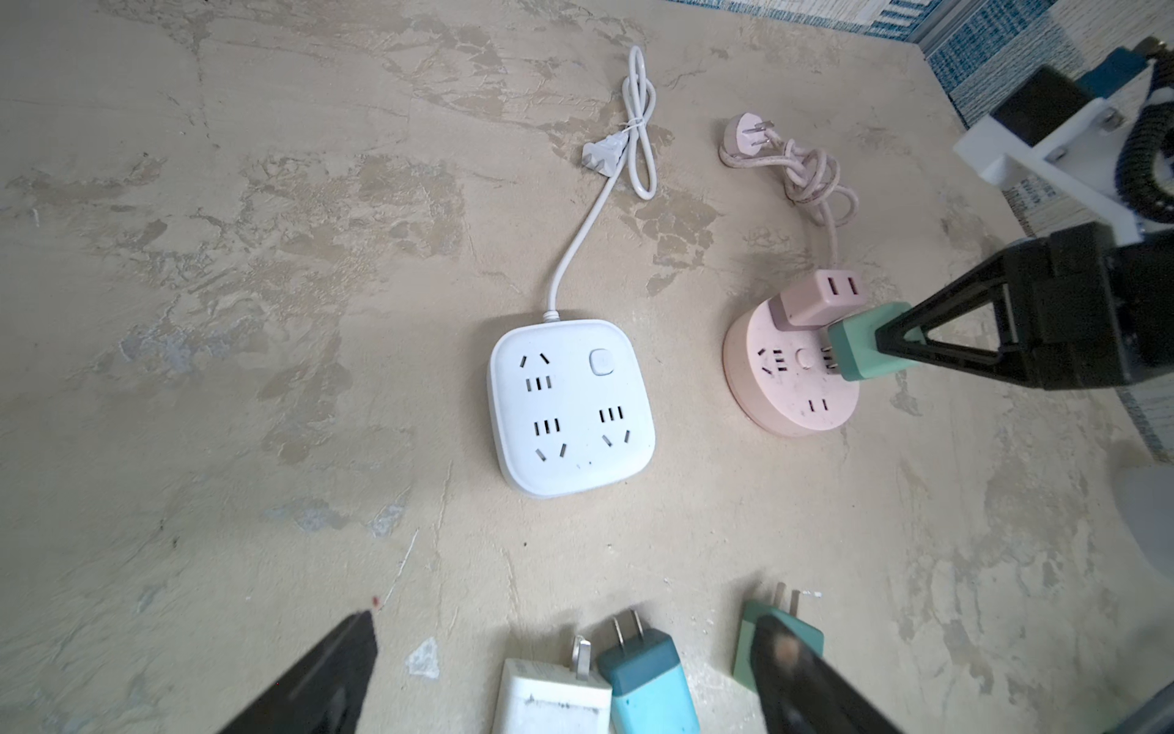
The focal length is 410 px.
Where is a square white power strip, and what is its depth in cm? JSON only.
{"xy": [568, 396], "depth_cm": 25.1}
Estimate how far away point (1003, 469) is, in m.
0.37
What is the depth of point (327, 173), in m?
0.29
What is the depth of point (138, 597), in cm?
19.6
